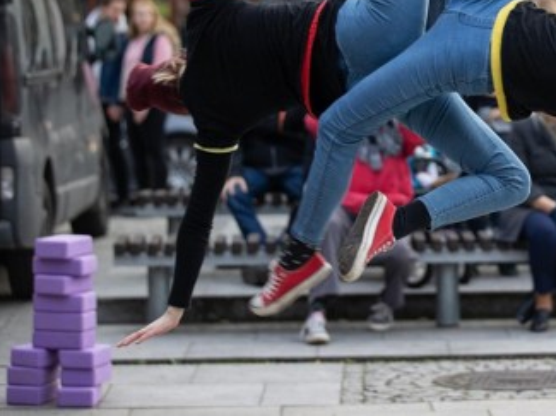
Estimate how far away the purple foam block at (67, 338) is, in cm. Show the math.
Edge pixels: (31, 339), (95, 339)
Actual size: about 33.1 cm
Size in the image = 95 - 31 = 64 px
Focal length: about 1930 px
Distance from the camera = focal length * actual size / size in the image = 1930 * 33.1 / 64 = 998.2 cm
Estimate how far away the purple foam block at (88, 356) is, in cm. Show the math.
Edge pixels: (58, 362), (111, 354)
Actual size: about 27.5 cm
Size in the image = sqrt((111 - 58)^2 + (362 - 354)^2) = 54 px
Distance from the camera = focal length * actual size / size in the image = 1930 * 27.5 / 54 = 982.9 cm
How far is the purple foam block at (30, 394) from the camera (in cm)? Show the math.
Edge pixels: (6, 394), (54, 394)
Actual size: about 24.9 cm
Size in the image = 54 - 6 = 48 px
Distance from the camera = focal length * actual size / size in the image = 1930 * 24.9 / 48 = 1001.2 cm
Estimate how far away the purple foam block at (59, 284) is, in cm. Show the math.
Edge pixels: (34, 284), (93, 287)
Actual size: about 30.8 cm
Size in the image = sqrt((93 - 34)^2 + (287 - 284)^2) = 59 px
Distance from the camera = focal length * actual size / size in the image = 1930 * 30.8 / 59 = 1007.5 cm
